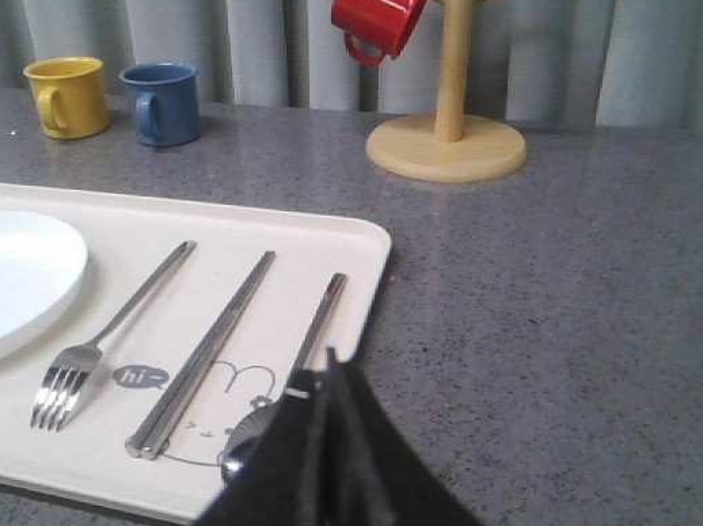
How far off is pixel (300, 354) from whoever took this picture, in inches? 14.7 inches
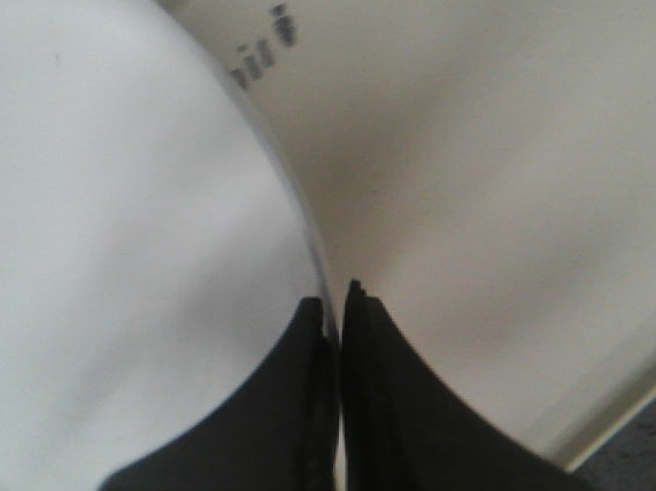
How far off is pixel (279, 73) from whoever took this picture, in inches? 9.5 inches
